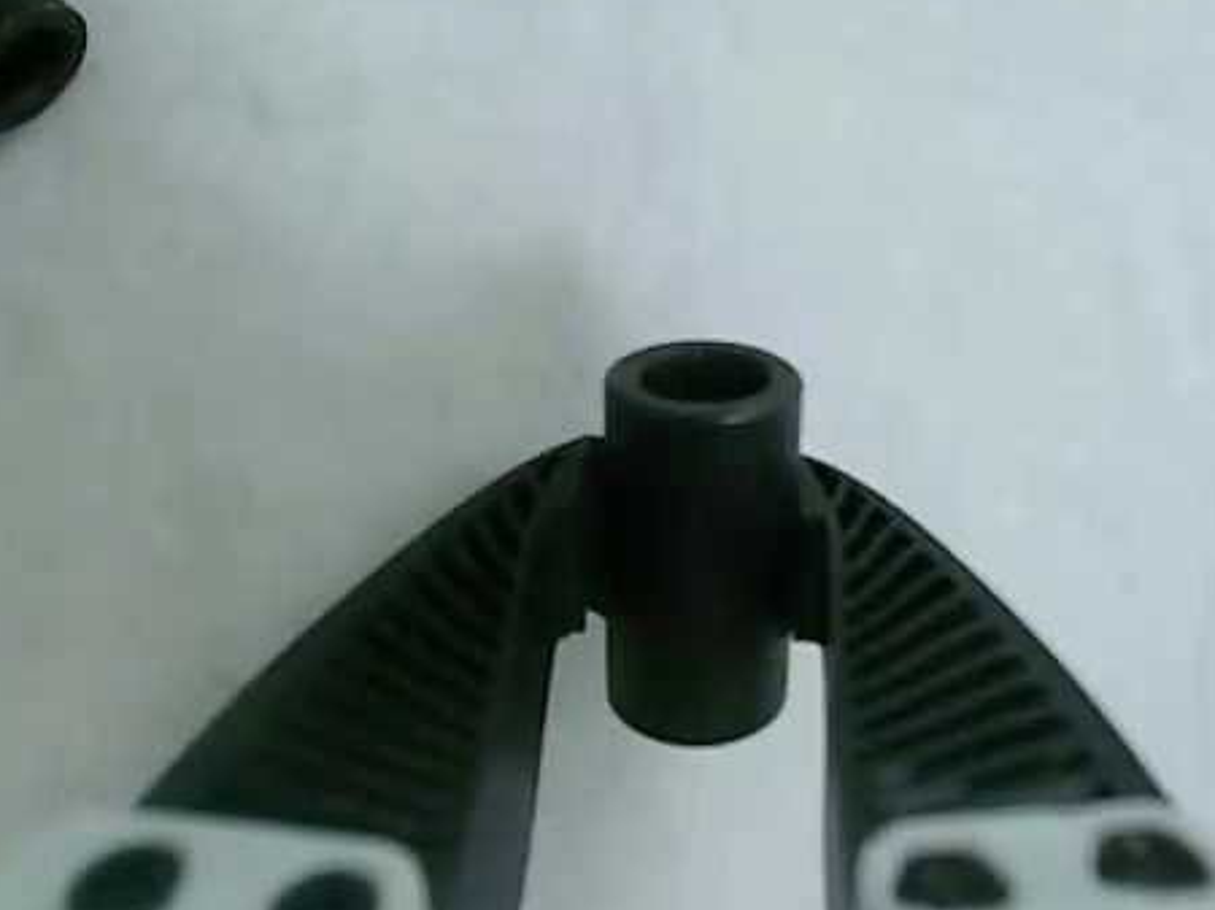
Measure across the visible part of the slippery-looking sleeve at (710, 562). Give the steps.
True size ≈ 4.0 cm
Opposite edges: (710, 344), (710, 743)
Size in pixels = 743 - 344 = 399 px
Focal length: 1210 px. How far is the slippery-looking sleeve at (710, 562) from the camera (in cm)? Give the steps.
Distance = focal length * true size / size in pixels = 1210 * 4.0 / 399 = 12.1 cm
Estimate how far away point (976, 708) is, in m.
0.091
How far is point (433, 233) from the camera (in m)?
0.150
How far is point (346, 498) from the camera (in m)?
0.144
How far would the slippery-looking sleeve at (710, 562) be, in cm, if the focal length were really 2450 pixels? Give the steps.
Distance = focal length * true size / size in pixels = 2450 * 4.0 / 399 = 24.6 cm
